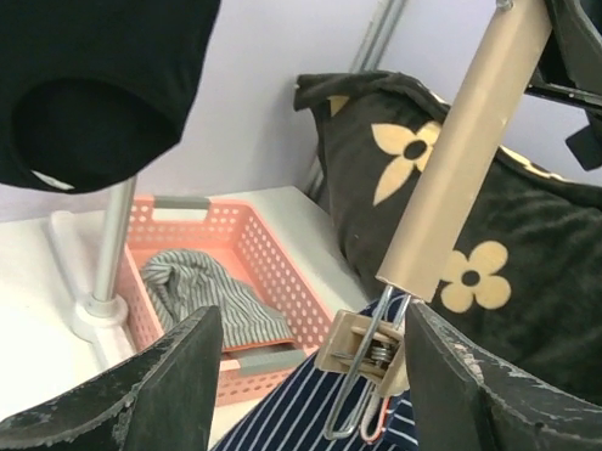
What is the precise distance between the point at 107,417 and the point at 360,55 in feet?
3.161

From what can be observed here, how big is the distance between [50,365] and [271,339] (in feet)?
0.753

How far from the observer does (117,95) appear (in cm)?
35.6

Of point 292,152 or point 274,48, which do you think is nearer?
point 274,48

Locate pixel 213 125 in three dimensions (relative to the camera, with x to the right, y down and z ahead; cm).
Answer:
(-13.6, -15.6, 83.7)

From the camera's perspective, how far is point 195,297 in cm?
60.5

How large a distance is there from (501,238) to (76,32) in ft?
1.690

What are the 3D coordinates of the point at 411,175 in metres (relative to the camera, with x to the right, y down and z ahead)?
(0.153, -0.069, 0.726)

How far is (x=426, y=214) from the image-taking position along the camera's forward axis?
159 millimetres

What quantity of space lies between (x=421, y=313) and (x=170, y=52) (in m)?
0.262

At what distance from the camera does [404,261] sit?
158 mm

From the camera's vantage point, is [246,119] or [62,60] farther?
[246,119]

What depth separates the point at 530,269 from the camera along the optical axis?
2.039 feet

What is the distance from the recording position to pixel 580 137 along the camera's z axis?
330 mm

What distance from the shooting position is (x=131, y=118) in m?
0.364

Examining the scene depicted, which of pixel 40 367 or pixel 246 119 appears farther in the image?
pixel 246 119

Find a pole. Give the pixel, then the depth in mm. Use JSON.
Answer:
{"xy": [106, 272], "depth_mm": 549}

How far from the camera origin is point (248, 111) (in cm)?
87.0
